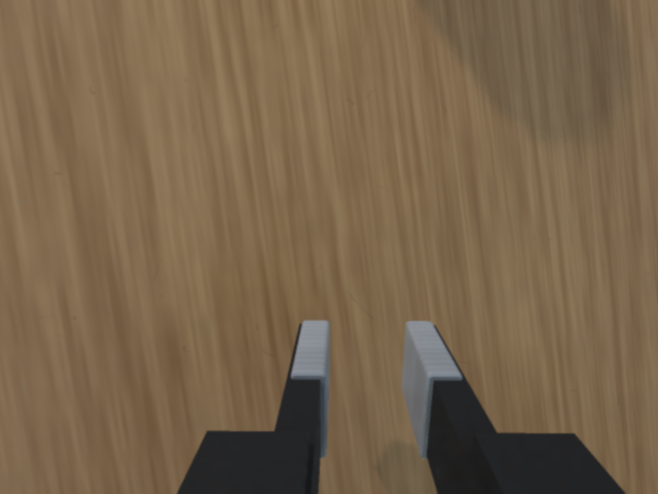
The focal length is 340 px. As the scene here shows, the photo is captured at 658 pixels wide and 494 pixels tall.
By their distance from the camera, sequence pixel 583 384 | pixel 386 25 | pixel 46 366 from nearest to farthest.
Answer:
1. pixel 46 366
2. pixel 386 25
3. pixel 583 384

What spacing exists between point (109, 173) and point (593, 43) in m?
0.239

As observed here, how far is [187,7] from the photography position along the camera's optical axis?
0.425ft

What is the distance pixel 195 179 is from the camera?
0.131 m

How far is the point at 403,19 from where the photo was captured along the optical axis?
14.9 cm

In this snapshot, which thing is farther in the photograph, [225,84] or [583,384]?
[583,384]

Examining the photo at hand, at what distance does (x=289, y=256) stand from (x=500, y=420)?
5.17 inches

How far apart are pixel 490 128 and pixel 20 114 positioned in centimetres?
18.9

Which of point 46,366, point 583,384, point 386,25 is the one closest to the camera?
point 46,366

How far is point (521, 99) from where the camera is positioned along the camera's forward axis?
0.164m

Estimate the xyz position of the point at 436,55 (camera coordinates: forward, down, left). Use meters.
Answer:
(0.153, -0.088, -0.050)

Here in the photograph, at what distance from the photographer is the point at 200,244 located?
13.1 centimetres

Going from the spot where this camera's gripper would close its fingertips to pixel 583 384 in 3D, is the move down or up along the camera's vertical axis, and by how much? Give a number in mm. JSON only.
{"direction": "down", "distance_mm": 36}

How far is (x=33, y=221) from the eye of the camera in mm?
119

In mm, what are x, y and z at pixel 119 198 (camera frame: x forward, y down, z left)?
(125, -18, 76)

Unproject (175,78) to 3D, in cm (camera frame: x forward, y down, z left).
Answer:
(12.9, -6.3, 5.8)

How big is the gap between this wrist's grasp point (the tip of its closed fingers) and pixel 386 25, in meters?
0.139

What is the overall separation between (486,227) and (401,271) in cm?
4.9

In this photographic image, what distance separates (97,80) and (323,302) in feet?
0.385

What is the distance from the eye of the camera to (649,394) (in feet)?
0.606

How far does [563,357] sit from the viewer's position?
17.1 centimetres

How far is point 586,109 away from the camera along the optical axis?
173 mm

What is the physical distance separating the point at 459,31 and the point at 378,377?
0.537 ft

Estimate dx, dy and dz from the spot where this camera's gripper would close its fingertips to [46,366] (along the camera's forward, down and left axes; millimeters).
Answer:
(7, 5, 111)

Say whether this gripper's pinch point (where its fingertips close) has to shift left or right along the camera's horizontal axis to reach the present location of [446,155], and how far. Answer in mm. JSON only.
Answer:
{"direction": "right", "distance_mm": 42}

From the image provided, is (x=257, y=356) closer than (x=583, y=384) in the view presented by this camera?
Yes

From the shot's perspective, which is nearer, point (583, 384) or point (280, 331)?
point (280, 331)
